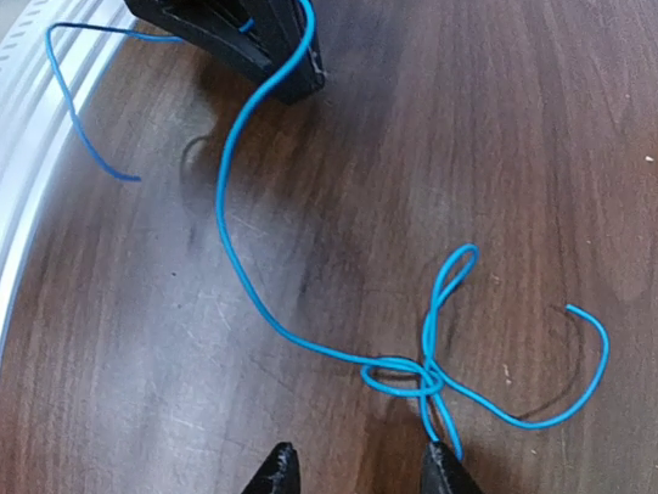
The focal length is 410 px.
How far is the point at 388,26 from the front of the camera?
186 mm

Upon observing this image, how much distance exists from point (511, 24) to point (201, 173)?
17.5 centimetres

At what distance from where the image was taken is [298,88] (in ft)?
0.411

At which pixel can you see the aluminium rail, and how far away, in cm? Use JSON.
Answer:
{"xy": [7, 136], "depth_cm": 18.3}

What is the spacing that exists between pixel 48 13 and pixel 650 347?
402mm

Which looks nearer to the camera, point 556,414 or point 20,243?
point 556,414

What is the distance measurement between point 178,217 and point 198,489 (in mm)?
106

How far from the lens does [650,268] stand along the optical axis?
140mm

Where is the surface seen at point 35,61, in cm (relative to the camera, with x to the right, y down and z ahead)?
(-19.0, -11.7, 20.0)

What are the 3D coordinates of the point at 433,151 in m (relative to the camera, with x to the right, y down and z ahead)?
(0.043, -0.039, 0.162)

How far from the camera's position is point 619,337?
0.436 ft

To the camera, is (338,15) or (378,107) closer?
(378,107)

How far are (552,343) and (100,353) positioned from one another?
17.5 centimetres

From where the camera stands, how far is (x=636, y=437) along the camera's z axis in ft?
0.392

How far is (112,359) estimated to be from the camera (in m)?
0.144

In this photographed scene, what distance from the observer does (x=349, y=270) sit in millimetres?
149

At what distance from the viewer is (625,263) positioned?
14.2 cm

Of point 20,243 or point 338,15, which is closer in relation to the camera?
point 20,243
